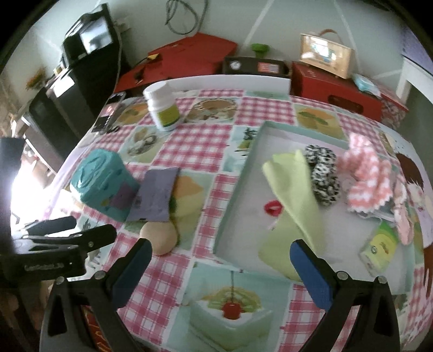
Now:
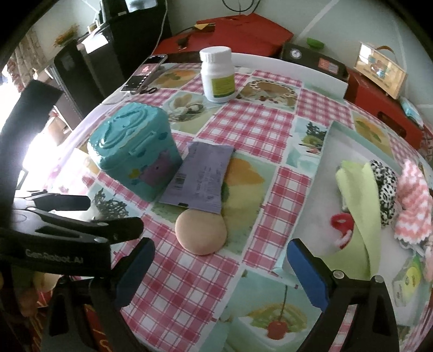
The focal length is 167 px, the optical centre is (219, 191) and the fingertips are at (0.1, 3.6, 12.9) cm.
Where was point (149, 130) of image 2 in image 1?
[109, 169]
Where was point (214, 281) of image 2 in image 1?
[173, 273]
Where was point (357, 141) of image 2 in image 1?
[294, 132]
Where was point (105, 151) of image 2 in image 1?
[82, 189]
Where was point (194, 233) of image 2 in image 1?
[153, 239]
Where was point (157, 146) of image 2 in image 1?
[116, 180]
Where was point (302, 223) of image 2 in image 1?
[235, 216]
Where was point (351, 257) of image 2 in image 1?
[285, 237]
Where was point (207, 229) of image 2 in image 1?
[161, 235]
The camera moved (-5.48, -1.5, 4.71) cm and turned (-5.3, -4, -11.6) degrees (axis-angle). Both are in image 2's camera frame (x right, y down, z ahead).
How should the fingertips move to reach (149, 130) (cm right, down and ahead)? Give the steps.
Match in image 1: (109, 169)
Lens distortion: too large to triangulate
Estimated depth ≈ 12.8 cm
Right of the camera ≈ -6.0 cm
Down from the camera ≈ -5.2 cm
From the fingertips = (right, down, depth) − fingertips = (-6.0, -5.2, 12.8) − (0.1, 3.6, 12.9) = (-6.1, -8.8, -0.1) cm
Would the fingertips close on that exact spot? no
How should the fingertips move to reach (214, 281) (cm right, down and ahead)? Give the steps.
Match in image 1: (173, 273)
Lens distortion: too large to triangulate
Estimated depth ≈ 14.1 cm
Right of the camera ≈ -0.5 cm
Down from the camera ≈ 8.5 cm
From the fingertips = (right, down, depth) − fingertips = (-0.5, 8.5, 14.1) − (0.1, 3.6, 12.9) = (-0.6, 4.9, 1.2) cm
Would the fingertips close on that exact spot? no
